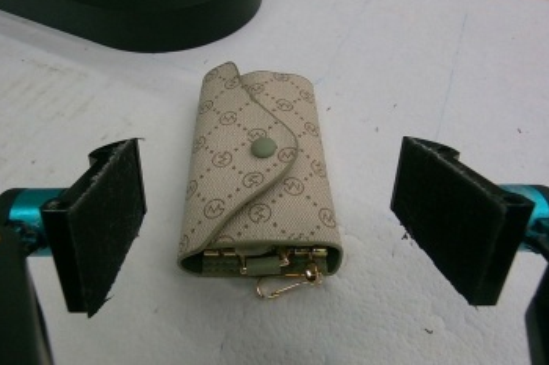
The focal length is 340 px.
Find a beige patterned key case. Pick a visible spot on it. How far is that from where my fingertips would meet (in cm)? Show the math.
Where the fingertips would meet: at (268, 196), depth ≈ 11.2 cm
Beige patterned key case: at (259, 229), depth ≈ 12.4 cm
Forward = object depth - fingertip depth = 12.4 - 11.2 = 1.2 cm
Right of the fingertips ≈ -0.2 cm
Down from the fingertips ≈ 1.3 cm
Straight-line distance = sqrt(forward^2 + right^2 + down^2) = sqrt(1.2^2 + (-0.2)^2 + 1.3^2) = 1.8 cm
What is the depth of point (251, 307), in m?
0.130
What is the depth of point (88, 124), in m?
0.193
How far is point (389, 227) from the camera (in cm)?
15.0
